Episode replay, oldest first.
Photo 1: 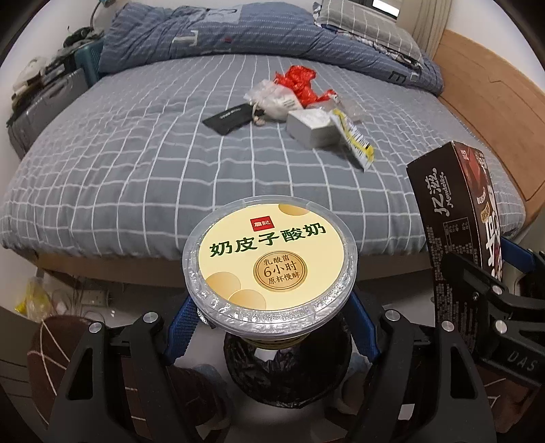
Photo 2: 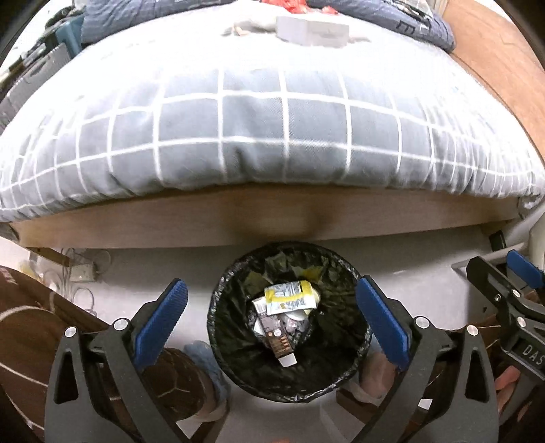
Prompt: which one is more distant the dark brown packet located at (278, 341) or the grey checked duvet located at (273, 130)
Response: dark brown packet

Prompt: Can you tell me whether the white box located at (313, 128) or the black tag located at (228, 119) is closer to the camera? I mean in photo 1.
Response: white box

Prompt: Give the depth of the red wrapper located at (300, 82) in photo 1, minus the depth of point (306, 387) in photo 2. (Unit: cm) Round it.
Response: 11

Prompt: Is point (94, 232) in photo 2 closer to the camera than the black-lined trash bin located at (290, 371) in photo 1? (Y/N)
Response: Y.

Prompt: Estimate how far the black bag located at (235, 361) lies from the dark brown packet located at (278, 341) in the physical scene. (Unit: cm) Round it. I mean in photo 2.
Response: 16

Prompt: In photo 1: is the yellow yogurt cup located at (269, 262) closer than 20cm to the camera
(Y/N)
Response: Y.

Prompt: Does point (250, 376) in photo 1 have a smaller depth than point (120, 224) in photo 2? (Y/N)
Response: N.

